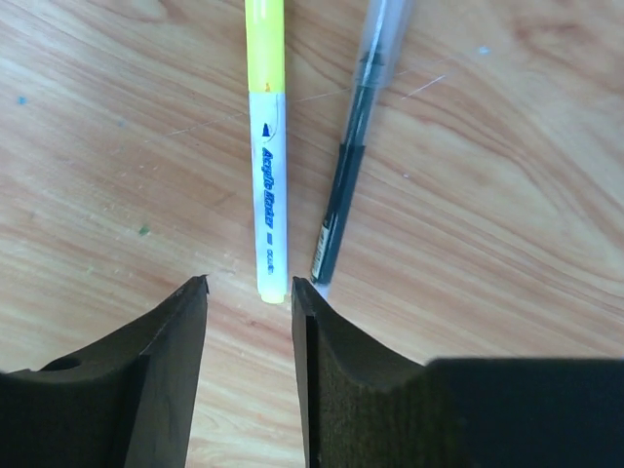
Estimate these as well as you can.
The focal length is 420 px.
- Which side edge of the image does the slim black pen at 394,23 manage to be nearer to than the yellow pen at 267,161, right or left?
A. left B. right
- B
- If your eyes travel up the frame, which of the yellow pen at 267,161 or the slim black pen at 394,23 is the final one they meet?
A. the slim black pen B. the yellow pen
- A
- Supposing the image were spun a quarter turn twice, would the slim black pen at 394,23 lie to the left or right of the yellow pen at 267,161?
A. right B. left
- B
